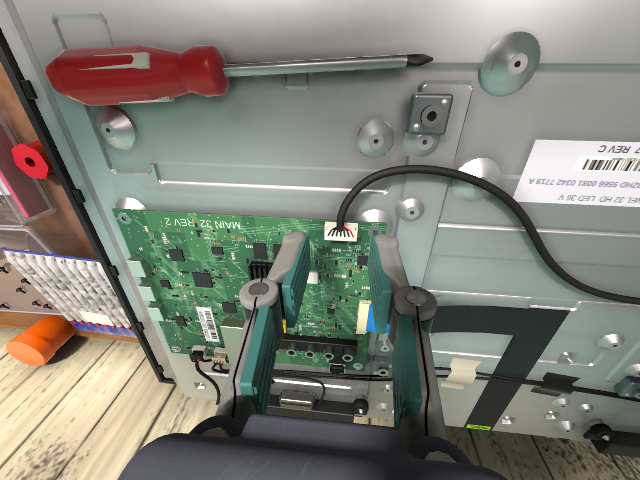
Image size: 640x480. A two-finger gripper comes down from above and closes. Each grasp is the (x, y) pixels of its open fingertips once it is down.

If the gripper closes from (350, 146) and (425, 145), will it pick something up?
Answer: No

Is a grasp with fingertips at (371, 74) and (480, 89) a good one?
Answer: No

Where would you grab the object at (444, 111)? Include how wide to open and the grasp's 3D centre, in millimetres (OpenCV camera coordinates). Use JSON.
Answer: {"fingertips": [[385, 126], [464, 126]], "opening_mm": 42, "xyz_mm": [57, -62, 148]}

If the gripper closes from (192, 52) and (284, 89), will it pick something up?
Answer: No

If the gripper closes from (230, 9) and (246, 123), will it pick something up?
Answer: Yes

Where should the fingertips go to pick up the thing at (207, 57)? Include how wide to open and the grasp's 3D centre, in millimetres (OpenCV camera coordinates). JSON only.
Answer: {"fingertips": [[228, 18], [244, 116]], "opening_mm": 43, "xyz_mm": [-43, -88, 141]}

